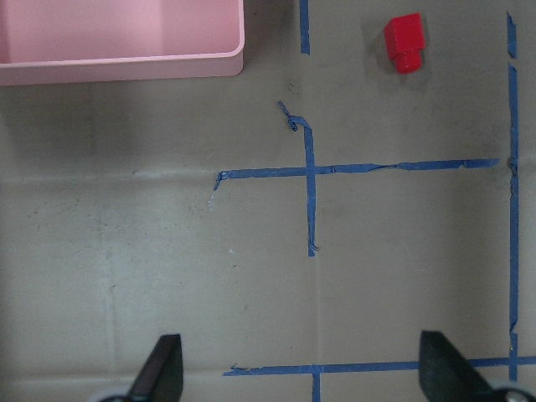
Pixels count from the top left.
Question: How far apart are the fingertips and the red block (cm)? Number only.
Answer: 37.1

